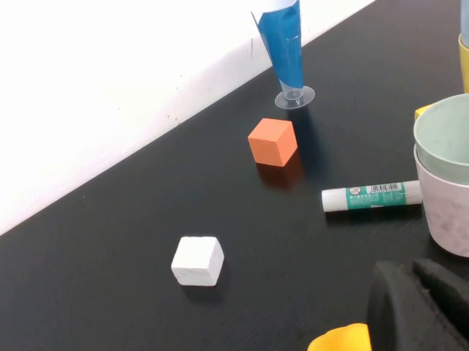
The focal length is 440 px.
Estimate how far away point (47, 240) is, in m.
0.513
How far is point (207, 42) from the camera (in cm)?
61.5
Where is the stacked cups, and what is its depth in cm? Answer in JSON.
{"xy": [448, 171], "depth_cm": 28.4}
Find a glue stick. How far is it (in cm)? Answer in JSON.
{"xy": [372, 195], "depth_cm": 39.0}
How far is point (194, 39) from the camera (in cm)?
60.0
